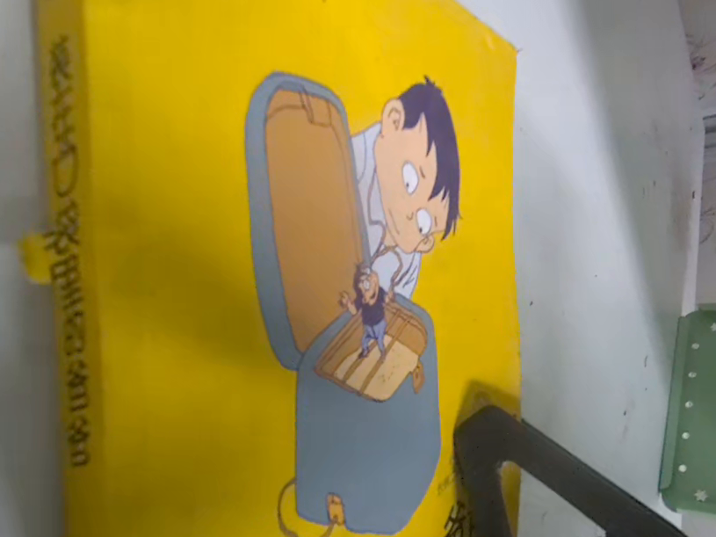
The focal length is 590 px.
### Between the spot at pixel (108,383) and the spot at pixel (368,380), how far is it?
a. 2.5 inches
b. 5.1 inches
a.

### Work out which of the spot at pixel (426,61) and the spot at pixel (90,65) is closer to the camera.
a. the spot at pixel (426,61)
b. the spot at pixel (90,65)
b.

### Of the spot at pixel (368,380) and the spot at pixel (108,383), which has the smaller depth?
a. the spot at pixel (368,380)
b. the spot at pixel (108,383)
b.

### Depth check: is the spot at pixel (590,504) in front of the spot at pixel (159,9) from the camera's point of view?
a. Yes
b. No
b.

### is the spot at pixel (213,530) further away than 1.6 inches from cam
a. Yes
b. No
a.

